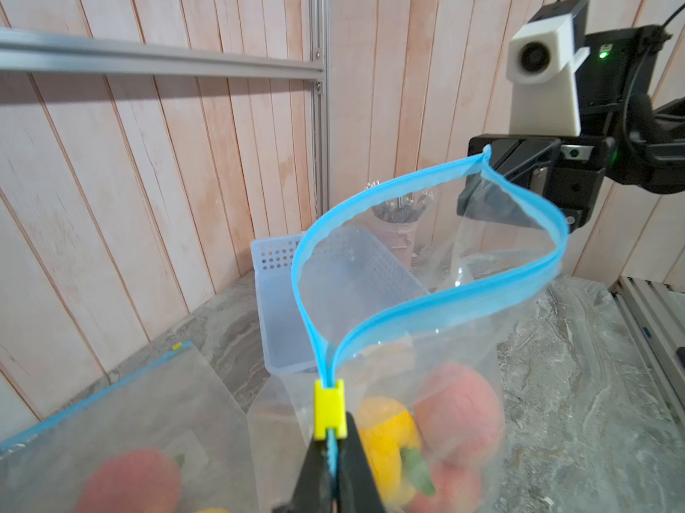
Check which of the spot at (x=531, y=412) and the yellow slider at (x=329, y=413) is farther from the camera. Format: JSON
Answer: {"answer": "spot at (x=531, y=412)"}
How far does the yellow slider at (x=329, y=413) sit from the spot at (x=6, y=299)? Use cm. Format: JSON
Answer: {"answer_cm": 40.5}
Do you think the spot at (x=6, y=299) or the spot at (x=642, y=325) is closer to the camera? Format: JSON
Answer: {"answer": "spot at (x=6, y=299)"}
